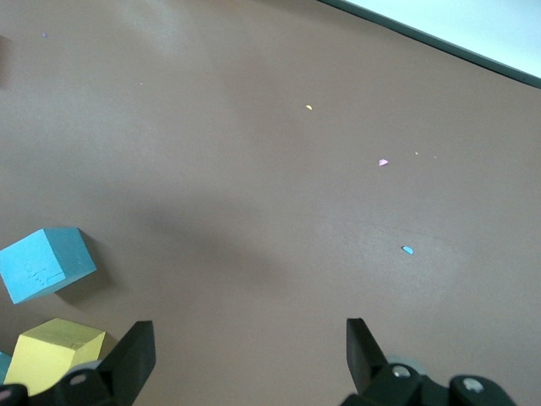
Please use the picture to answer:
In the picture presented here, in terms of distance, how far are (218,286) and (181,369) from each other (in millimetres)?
109

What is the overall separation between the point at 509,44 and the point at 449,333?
0.354m

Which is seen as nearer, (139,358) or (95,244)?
(139,358)

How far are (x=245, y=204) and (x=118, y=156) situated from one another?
169 mm

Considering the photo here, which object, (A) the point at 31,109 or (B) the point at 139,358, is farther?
(A) the point at 31,109

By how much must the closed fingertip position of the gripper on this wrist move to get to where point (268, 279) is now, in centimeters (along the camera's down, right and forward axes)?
(3.0, 0.6, 22.8)

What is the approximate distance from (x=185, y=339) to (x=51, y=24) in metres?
0.432

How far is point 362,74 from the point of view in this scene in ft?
1.310

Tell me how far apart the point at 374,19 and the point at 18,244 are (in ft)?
1.581

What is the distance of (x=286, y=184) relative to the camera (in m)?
0.396

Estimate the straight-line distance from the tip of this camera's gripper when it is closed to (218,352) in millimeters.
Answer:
260

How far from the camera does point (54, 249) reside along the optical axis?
34.5cm

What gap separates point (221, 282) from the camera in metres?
0.393

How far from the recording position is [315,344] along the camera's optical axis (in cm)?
38.7

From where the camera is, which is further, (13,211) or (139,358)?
(13,211)

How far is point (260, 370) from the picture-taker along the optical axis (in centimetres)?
38.8

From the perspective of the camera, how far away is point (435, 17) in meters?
0.390

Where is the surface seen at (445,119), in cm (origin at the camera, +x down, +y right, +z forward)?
(-10.3, 20.9, 39.4)

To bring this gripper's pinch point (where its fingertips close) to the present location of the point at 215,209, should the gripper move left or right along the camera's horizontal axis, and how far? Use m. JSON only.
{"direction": "left", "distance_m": 0.059}

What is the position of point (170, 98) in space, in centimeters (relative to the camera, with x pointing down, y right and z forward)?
(-13.1, -12.7, 40.5)

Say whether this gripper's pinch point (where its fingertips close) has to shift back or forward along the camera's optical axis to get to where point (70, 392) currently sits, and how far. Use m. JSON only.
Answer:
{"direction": "back", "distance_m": 0.068}

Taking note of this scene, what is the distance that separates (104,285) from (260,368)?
0.214m

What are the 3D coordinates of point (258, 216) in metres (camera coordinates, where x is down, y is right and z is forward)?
(0.014, -0.017, 0.396)

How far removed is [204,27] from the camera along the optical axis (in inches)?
16.08

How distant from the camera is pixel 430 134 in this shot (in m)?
0.393
